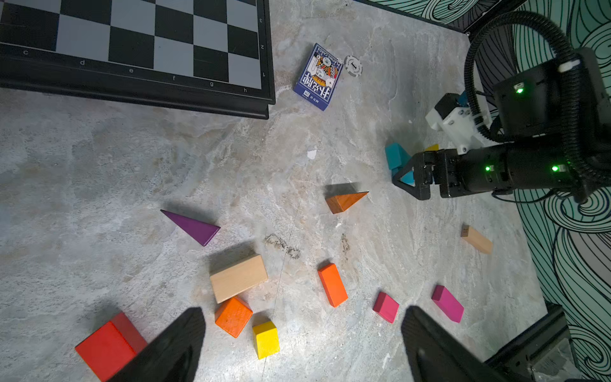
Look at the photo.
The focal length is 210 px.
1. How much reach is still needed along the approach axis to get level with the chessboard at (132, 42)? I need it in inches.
~8.4 inches
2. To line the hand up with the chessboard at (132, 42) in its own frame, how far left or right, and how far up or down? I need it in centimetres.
left by 18.1 centimetres, up by 12.1 centimetres
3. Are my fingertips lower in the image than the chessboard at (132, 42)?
yes
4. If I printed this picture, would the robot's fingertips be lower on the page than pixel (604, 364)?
no
